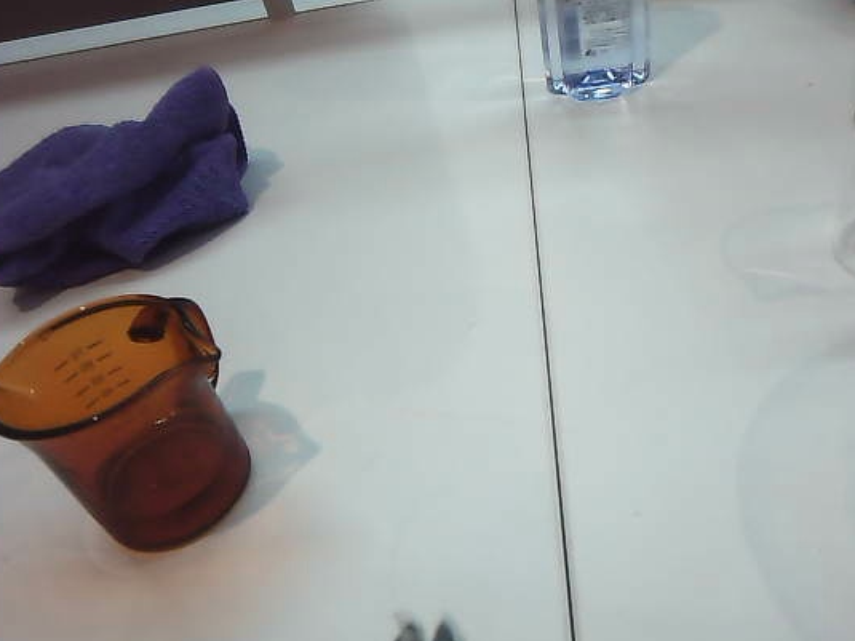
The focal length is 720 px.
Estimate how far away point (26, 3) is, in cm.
60.9
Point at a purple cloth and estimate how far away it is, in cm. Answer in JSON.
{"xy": [82, 208], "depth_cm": 33.8}
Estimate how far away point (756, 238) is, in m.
0.305
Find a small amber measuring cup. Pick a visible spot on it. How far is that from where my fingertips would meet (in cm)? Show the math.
Where the fingertips would meet: pixel (430, 637), depth: about 9.6 cm
Small amber measuring cup: pixel (107, 389), depth: about 23.9 cm
Forward = object depth - fingertip depth = 23.9 - 9.6 = 14.3 cm
Right of the fingertips: about -11.8 cm
Down from the fingertips: about -2.6 cm
Total distance = sqrt(forward^2 + right^2 + down^2) = sqrt(14.3^2 + (-11.8)^2 + (-2.6)^2) = 18.7 cm
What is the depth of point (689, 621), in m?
0.190
